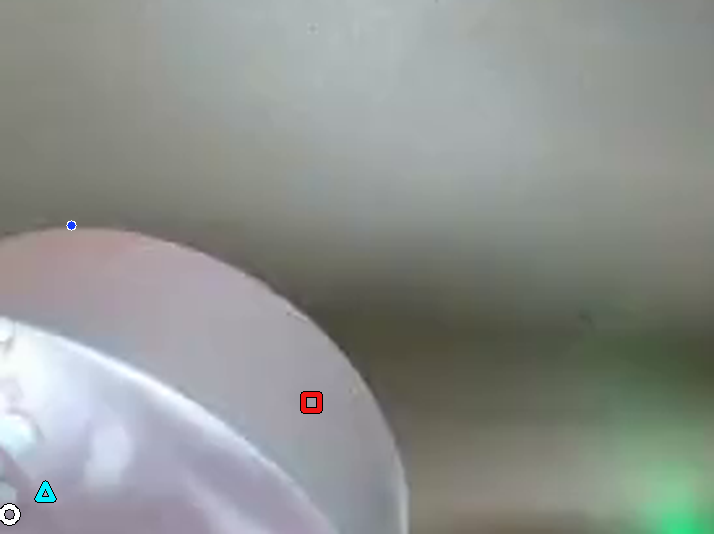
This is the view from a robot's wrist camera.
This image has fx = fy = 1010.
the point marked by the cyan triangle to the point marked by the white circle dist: 8 mm
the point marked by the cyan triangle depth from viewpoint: 199 mm
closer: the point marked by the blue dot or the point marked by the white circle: the point marked by the white circle
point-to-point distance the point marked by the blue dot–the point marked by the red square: 255 mm
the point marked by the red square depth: 143 mm
